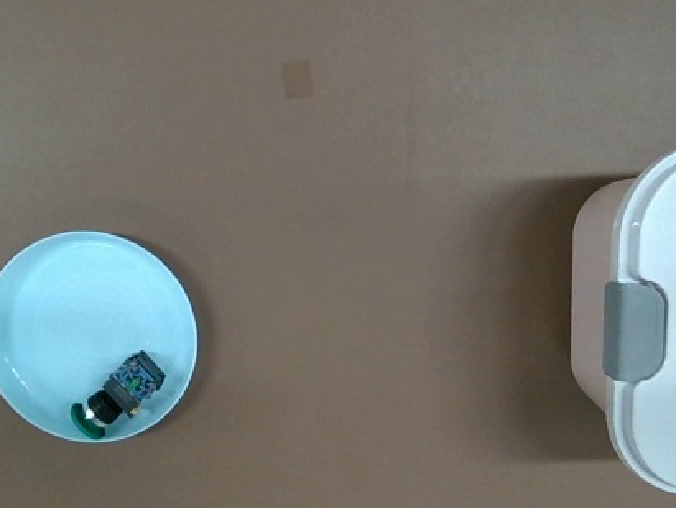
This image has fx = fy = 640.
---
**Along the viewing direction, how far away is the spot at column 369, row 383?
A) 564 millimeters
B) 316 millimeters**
A)

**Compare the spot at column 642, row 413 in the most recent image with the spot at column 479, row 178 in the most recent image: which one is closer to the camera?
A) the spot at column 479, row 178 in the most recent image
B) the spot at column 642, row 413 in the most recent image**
B)

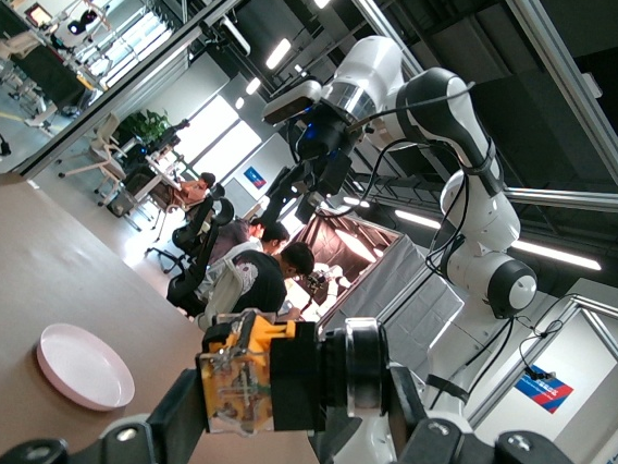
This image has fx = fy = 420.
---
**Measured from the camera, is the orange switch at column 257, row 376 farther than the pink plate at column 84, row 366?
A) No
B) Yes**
A)

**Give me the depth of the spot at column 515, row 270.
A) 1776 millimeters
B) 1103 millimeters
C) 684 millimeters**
C)

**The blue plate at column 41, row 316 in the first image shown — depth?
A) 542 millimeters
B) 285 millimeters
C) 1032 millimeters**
A)

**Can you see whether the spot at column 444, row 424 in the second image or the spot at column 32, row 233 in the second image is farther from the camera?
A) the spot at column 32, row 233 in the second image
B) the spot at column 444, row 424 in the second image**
A)

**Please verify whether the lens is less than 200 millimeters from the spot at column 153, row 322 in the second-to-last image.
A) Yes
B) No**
B)

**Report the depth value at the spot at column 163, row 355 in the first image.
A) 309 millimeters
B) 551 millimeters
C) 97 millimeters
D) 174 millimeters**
B)

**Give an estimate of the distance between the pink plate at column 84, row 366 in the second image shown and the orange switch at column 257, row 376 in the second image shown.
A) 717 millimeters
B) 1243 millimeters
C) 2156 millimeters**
A)

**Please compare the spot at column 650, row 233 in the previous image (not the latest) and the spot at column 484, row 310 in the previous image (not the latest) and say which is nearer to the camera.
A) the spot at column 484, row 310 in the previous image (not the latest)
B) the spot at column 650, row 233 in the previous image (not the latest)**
B)

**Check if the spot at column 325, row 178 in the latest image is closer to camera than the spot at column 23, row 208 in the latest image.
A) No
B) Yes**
B)

